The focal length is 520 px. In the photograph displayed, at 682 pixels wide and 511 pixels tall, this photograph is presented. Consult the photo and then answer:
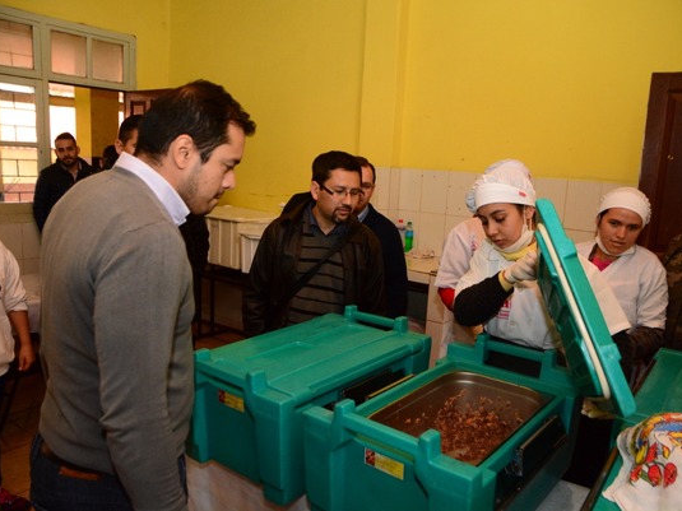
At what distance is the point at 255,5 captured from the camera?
471cm

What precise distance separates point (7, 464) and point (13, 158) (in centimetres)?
311

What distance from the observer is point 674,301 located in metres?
2.06

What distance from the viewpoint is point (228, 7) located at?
4.91 meters

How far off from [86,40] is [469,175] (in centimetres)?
385

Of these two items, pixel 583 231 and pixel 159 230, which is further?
pixel 583 231

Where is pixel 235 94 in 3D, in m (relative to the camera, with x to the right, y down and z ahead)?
(-0.99, -1.51, 4.94)

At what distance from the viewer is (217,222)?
424 cm

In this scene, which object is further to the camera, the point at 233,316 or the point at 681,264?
the point at 233,316

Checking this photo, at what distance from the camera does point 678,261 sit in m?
2.14

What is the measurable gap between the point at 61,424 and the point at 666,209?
2878 mm

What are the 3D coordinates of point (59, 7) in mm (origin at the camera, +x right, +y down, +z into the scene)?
(-2524, -2230, 4771)

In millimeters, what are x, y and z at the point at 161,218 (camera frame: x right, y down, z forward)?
(-327, -67, 964)

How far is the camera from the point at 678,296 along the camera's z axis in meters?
2.05

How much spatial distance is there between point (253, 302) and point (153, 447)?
124 cm

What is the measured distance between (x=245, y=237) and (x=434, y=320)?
1.61m

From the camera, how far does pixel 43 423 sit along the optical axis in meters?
1.15

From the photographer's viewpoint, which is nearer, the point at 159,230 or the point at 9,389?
the point at 159,230

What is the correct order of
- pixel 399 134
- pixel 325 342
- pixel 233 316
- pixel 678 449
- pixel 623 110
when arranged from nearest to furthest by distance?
pixel 678 449
pixel 325 342
pixel 623 110
pixel 399 134
pixel 233 316

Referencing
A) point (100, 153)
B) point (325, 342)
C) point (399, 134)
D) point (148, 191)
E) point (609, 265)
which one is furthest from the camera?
point (100, 153)

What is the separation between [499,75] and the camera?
3502 mm

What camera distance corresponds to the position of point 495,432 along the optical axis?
45.9 inches

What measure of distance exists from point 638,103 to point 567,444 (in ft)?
8.58
